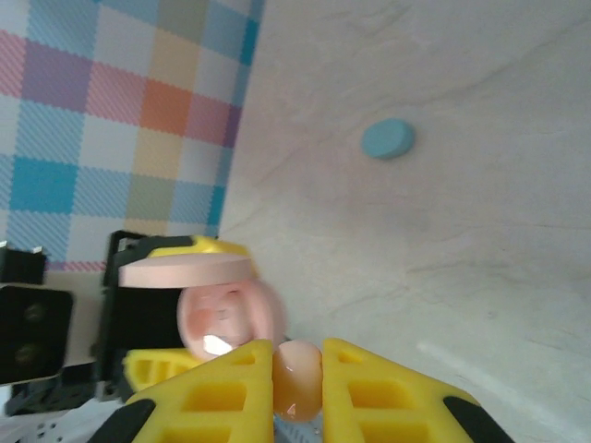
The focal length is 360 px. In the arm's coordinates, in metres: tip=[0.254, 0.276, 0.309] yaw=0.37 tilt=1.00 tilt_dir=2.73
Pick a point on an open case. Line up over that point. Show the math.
Open case: pixel (228, 317)
Where the gripper would land: (572, 305)
Error right in the picture ~ -0.059 m
Error up in the picture ~ 0.007 m (measured in the arm's xy plane; from this camera angle, the point appears below the landing spot)
Picture right, in the arm's axes = (cos(yaw), sin(yaw)) = (cos(0.37), sin(0.37)) = (0.932, 0.362)
Picture up, in the arm's axes = (-sin(yaw), cos(yaw)) = (-0.362, 0.932)
Move = error right * picture right + error up * picture up = -0.059 * (0.932, 0.362) + 0.007 * (-0.362, 0.932) = (-0.058, -0.015) m
Target = tip + move = (0.254, 0.276) + (-0.058, -0.015) = (0.196, 0.261) m
Distance to move = sqrt((-0.058)**2 + (-0.015)**2) = 0.060 m
Lined up before moving (within 0.02 m)? 0.060 >= 0.02, so no
